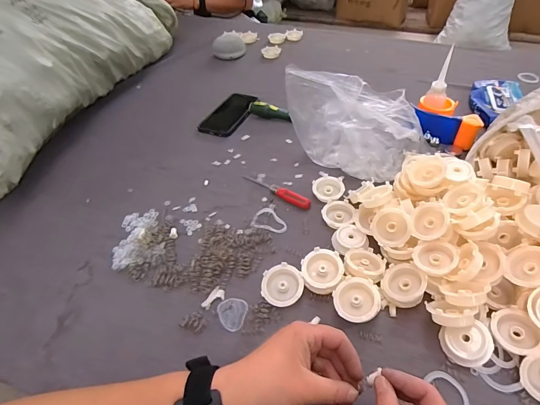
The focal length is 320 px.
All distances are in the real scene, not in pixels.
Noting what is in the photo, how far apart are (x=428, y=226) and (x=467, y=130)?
0.301m

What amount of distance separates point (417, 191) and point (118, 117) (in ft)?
2.209

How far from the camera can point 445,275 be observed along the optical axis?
0.377 metres

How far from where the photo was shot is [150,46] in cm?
91.8

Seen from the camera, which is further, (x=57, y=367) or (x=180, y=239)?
(x=180, y=239)

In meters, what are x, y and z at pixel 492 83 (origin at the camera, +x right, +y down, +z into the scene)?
(0.546, -0.293, 0.729)

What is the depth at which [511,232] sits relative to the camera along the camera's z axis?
0.394 m

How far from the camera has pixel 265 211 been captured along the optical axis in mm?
529

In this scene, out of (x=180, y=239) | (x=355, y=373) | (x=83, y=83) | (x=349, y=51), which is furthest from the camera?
(x=349, y=51)

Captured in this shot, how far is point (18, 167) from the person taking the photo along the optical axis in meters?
0.571

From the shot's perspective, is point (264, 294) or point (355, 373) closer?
point (355, 373)

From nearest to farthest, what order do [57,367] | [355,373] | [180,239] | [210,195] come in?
[355,373] → [57,367] → [180,239] → [210,195]

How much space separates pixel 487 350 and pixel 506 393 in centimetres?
4.6

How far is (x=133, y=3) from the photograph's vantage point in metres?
0.890

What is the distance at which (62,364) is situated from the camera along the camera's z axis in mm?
403

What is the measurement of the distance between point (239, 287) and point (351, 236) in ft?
0.578

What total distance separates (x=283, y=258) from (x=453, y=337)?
0.782 feet

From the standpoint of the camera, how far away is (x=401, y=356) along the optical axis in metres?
0.358

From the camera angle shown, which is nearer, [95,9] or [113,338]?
[113,338]

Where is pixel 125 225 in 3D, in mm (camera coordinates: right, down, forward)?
(-224, 36, 538)

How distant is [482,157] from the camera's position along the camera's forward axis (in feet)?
1.633

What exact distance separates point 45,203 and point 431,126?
721 mm

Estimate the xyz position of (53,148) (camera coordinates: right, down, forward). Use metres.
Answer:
(-0.439, -0.112, 0.717)
